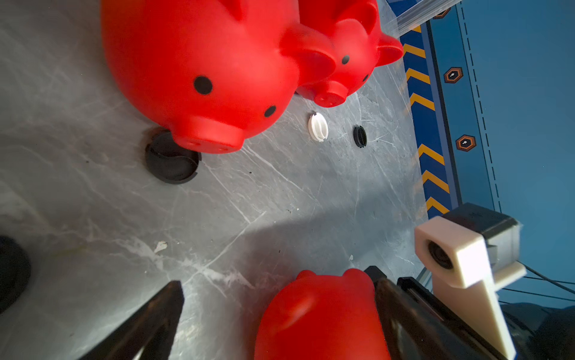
1. closest to cam between the surface at (238,67) and the surface at (116,191)? Tell me briefly.
It's the surface at (238,67).
2. Tell me how far into the scene the surface at (478,118) sits, measured from the camera. Tell me briefly.
Approximately 57.8 centimeters.
3. How far is the surface at (54,219) from me, looking through this camera? Tell me briefly.
About 10.4 centimeters from the camera.
4. From the viewpoint of this shot, is the surface at (184,94) under 20 centimeters away? (Y/N)
Y.
5. Let me know the depth of the surface at (233,286). Tell me briefly.
It's 16.5 centimeters away.
6. how far is the surface at (54,219) from the surface at (478,118) in real life
Tell me briefly.
Approximately 85.2 centimeters.
7. Say the depth of the surface at (43,235). Tell me briefly.
10.1 centimeters, roughly.
